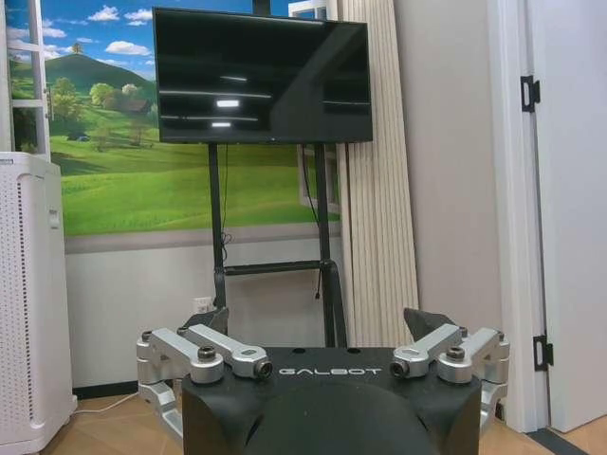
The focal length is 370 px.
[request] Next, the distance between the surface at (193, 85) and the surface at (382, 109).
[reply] 0.90 m
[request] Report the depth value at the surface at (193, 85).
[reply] 1.55 m
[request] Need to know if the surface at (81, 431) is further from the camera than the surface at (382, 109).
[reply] No
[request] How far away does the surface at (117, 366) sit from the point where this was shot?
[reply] 1.76 m
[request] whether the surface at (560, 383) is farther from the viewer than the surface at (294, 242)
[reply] No
